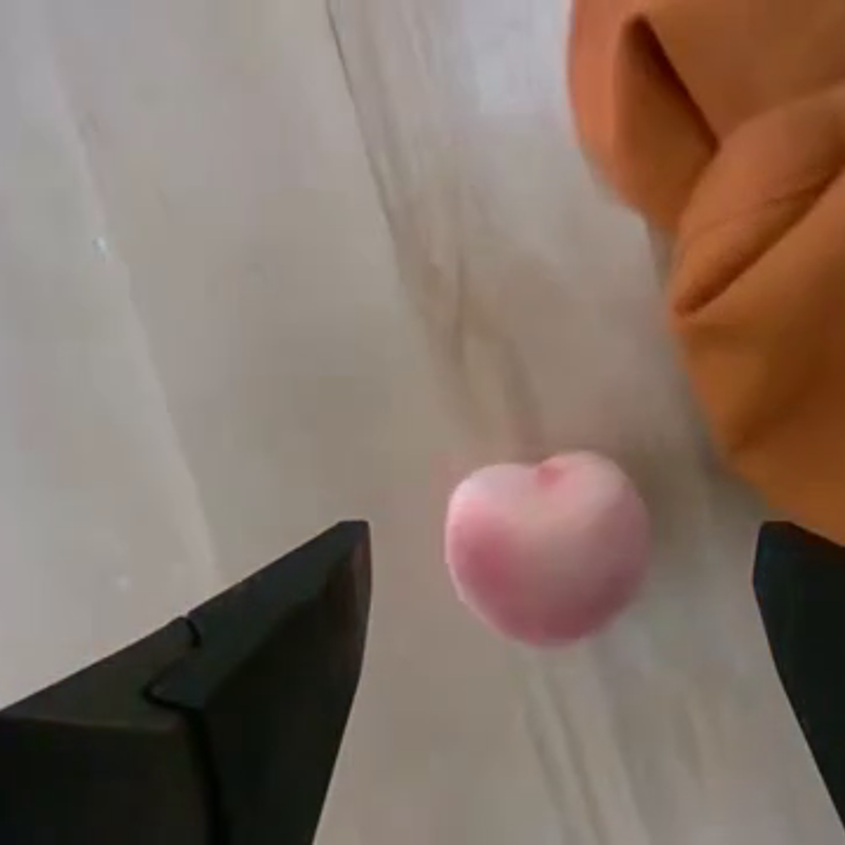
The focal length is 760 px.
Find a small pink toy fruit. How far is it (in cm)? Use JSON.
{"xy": [548, 526], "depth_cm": 11.7}
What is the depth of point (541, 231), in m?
0.134
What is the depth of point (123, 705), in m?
0.058
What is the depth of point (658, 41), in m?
0.113
